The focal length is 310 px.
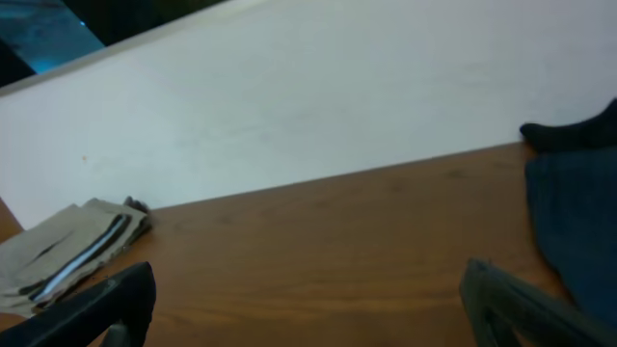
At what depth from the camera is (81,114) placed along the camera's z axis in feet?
2.270

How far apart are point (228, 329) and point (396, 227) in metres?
0.249

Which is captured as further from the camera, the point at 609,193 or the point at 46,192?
the point at 46,192

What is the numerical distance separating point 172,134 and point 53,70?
32.2cm

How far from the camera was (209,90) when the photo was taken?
604 millimetres

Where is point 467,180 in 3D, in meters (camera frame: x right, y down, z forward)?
(0.251, 0.013, 0.485)

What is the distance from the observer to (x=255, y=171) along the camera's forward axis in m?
0.662

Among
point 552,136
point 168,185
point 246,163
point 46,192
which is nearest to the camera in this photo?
point 552,136

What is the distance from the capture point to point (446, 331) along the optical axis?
279 millimetres

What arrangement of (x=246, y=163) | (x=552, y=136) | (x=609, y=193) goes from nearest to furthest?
1. (x=609, y=193)
2. (x=552, y=136)
3. (x=246, y=163)

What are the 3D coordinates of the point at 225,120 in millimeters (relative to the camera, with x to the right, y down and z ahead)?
(-161, -103, 626)

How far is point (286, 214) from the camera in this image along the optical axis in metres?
0.554

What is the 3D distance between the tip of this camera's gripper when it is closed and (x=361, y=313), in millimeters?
261

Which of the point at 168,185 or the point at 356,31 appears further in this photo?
the point at 168,185

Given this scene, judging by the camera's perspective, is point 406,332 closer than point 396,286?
Yes

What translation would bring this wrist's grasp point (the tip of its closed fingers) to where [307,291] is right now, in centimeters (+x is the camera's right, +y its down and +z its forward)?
(0.2, 10.8, 27.9)

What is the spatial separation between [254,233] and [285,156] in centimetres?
17.7

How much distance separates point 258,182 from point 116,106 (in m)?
0.345

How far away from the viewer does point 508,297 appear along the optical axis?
0.242 feet

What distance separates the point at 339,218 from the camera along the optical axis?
0.493m

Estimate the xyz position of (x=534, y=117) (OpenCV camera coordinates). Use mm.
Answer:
(378, -91, 512)

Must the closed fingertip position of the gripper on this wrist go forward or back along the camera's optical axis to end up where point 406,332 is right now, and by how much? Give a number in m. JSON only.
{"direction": "forward", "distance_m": 0.196}

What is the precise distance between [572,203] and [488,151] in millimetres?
225

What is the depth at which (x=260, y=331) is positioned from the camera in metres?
0.340

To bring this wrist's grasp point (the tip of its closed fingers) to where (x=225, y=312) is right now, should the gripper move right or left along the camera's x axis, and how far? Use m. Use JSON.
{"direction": "left", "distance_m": 0.098}

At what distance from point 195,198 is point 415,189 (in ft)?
1.608

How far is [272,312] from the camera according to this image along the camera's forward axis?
35.8cm
